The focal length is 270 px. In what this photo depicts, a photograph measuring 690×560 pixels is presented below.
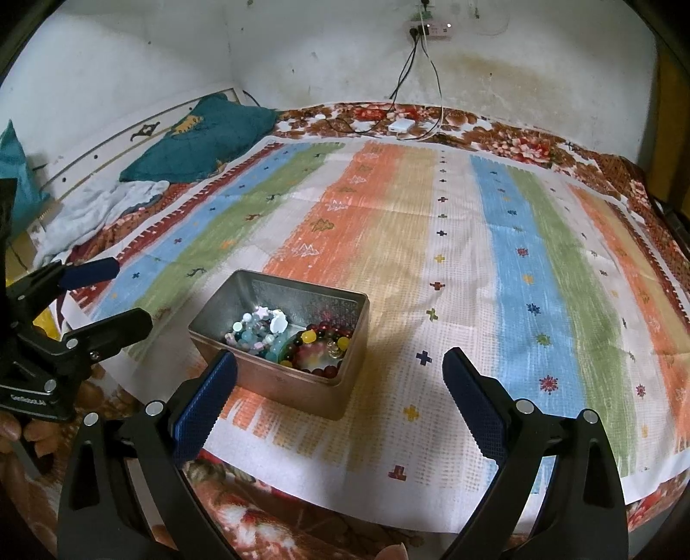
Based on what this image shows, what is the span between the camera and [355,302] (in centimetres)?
23.4

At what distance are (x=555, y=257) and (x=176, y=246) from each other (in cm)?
67.4

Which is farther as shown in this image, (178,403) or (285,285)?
(285,285)

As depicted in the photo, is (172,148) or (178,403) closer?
(178,403)

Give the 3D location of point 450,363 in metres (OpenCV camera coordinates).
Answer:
(0.046, 0.035, 0.103)

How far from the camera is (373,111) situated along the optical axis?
93.1 centimetres

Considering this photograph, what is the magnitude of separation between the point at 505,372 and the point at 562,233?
369 mm

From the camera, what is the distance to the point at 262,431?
0.197 meters

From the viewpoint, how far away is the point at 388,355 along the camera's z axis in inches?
9.71

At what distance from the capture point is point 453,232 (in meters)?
0.392

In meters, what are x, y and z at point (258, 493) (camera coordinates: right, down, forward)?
(-0.070, 0.173, 0.158)

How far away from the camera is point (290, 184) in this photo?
55.8 centimetres

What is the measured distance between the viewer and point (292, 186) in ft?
1.803

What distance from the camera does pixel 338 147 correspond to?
28.82 inches

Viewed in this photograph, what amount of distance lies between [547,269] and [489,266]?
0.109m

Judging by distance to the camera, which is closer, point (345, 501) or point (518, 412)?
point (518, 412)

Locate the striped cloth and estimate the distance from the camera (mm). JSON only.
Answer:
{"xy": [475, 259], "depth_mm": 344}

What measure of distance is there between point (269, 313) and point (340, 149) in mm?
612
